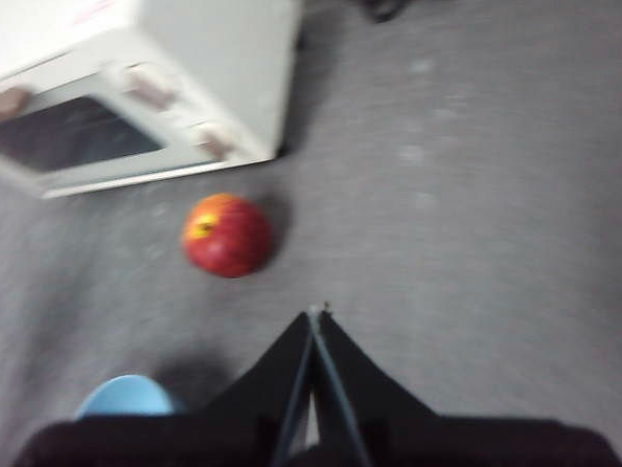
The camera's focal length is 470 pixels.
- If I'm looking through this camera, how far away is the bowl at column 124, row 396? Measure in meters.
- 0.409 meters, roughly.
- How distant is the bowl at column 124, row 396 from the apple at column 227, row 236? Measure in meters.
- Just about 0.166 meters.
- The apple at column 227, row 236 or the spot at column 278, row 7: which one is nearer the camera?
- The nearer one is the apple at column 227, row 236.
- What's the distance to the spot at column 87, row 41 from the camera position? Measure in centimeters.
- It's about 33.0 centimeters away.
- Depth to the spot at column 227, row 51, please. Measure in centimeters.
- The depth is 37.8 centimeters.
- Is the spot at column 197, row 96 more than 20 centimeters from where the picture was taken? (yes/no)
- yes
